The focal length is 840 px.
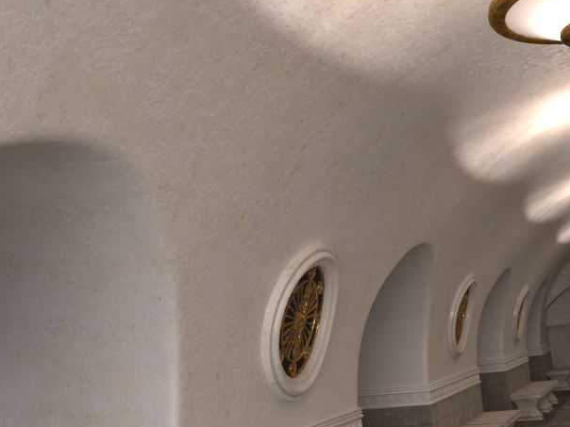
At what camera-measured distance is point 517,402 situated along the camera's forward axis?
15.7 m

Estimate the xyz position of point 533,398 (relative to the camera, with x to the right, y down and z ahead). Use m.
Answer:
(4.74, 3.53, 15.57)

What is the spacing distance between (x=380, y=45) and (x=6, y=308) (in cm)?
278

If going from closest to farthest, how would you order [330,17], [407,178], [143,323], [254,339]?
[330,17] < [143,323] < [254,339] < [407,178]

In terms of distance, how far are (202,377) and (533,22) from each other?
295 cm

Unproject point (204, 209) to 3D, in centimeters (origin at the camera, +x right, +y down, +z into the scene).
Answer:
(-45, -2, 481)

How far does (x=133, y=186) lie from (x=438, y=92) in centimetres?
290

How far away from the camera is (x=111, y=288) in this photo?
4.93 m

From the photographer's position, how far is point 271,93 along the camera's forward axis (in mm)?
4694

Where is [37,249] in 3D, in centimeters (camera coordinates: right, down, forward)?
(-138, 20, 485)

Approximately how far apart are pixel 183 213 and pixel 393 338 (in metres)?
6.47

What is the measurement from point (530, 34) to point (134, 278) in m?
2.54

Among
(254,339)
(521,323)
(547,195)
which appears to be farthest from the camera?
(521,323)

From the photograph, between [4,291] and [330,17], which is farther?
[4,291]

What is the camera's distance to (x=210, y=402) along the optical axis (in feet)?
17.6

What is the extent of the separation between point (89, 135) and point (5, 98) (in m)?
0.54

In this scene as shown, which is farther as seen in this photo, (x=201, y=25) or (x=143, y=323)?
(x=143, y=323)

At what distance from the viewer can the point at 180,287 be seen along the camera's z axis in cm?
487

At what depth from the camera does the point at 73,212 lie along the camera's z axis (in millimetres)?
4553

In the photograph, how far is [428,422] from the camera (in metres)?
10.3

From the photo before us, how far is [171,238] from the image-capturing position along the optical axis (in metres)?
4.63

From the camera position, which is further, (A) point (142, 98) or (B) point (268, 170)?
(B) point (268, 170)

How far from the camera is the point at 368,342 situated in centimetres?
1073
